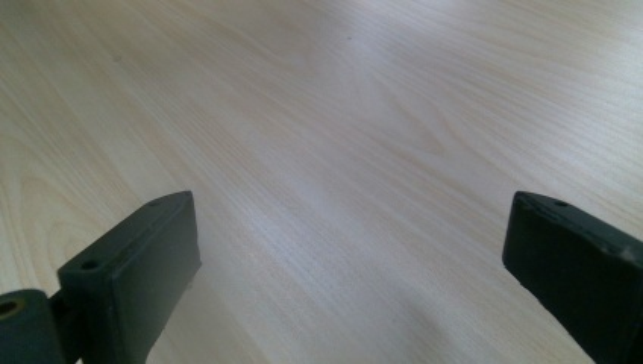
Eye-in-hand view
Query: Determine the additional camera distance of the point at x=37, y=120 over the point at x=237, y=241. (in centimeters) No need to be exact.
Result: about 4 centimetres
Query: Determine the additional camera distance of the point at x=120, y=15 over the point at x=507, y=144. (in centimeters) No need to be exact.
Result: about 7 centimetres
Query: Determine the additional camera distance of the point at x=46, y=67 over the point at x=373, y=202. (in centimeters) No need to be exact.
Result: about 5 centimetres
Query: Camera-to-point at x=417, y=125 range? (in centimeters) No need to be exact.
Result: about 19 centimetres
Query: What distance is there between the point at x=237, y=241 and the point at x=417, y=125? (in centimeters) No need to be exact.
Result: about 12 centimetres
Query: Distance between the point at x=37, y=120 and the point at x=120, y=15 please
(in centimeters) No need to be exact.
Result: about 11 centimetres
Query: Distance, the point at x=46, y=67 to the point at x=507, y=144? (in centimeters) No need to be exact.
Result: about 29 centimetres
